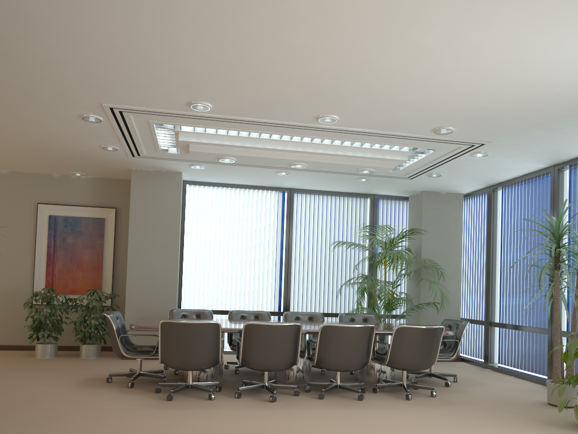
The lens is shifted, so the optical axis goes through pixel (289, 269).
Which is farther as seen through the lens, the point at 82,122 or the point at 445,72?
the point at 82,122

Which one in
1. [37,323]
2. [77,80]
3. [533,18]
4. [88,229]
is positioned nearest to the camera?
[533,18]

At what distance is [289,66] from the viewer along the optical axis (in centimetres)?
409

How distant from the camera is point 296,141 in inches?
243

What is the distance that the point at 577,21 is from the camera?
10.7 feet

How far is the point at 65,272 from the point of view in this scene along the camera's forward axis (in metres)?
8.57

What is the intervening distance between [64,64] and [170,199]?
3.92 m

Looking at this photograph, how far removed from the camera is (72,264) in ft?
28.2

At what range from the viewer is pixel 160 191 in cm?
805

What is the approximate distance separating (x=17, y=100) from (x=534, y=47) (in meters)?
4.80

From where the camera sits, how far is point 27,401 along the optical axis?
16.4ft

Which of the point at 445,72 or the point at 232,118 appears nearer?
the point at 445,72

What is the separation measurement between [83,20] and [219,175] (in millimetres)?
4792

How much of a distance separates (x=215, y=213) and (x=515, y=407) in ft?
18.8

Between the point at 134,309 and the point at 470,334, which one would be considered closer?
the point at 134,309

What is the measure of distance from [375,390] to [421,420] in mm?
1174

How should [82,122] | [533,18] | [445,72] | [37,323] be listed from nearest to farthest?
[533,18] < [445,72] < [82,122] < [37,323]

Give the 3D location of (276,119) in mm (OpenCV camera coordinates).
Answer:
(-137, -1627, 5387)

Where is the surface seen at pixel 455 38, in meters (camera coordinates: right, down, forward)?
(1.19, -1.64, 3.54)

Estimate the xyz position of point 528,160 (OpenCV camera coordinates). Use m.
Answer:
(3.22, -1.47, 6.69)

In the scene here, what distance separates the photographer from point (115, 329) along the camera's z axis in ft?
19.0

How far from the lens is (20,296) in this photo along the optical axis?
8.47 m

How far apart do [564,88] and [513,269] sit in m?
4.07
